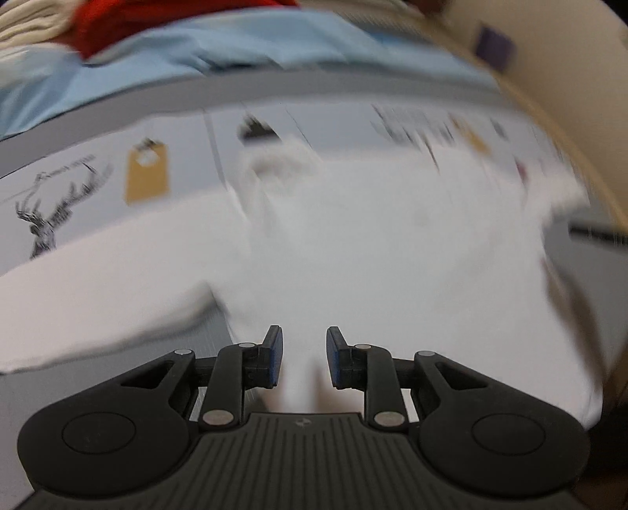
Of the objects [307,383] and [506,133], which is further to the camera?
[506,133]

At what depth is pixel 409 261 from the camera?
28.6cm

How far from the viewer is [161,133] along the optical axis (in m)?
0.36

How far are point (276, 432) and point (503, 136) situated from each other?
2.431 feet

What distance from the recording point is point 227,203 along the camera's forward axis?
306 millimetres

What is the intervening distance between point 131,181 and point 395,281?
1.076ft

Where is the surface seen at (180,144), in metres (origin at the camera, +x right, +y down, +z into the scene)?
(-0.172, -0.163, 0.353)

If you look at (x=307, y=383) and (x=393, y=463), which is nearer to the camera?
(x=393, y=463)

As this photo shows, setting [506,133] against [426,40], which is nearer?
[506,133]

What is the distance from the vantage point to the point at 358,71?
1.840 ft

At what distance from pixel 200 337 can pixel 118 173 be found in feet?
0.83

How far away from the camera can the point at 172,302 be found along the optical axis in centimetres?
23.9

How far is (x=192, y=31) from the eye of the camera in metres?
0.45

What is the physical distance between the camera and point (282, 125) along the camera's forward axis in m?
0.40

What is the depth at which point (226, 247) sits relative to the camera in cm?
27.6

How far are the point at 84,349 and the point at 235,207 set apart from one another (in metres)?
0.21

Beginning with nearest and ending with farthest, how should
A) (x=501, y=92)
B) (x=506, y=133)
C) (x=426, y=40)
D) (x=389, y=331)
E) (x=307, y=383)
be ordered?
(x=307, y=383), (x=389, y=331), (x=506, y=133), (x=501, y=92), (x=426, y=40)

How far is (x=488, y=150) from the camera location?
46.4cm

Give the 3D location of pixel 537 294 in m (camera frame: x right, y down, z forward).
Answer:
(0.302, 0.041, 0.292)

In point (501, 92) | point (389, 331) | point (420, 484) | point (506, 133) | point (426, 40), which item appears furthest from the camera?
point (426, 40)

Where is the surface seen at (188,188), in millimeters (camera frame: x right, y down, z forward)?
(-136, -87, 312)

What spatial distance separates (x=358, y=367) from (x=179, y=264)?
21.5 cm

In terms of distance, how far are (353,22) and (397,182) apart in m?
1.01
